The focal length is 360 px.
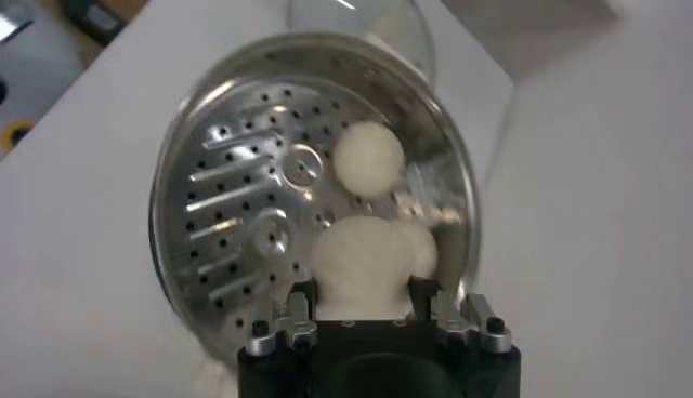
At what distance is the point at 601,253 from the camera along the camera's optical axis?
1.560ft

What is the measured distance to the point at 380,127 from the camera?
354 mm

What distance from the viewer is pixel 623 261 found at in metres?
0.45

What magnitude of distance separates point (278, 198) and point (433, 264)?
16.9 centimetres

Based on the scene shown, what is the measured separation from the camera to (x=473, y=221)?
0.36 meters

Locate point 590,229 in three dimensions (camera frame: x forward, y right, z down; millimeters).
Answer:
(503, 343, 35)

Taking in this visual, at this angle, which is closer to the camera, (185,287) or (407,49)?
(185,287)

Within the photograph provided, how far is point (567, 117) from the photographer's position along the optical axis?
2.084 feet

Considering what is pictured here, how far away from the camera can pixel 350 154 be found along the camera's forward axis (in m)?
0.34

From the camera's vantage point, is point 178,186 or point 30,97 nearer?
point 178,186

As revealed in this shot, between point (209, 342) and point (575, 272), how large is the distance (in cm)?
47.3

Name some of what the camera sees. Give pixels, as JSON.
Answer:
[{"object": "baozi", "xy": [363, 262]}]

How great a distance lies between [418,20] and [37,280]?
2.233 feet

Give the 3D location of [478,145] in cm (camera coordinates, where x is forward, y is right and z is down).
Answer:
(70.4, 25.5, -11.9)

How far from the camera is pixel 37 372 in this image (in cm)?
34.7

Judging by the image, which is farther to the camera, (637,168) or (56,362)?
(637,168)

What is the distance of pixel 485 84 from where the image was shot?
737mm

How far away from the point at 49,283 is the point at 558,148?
74.0cm
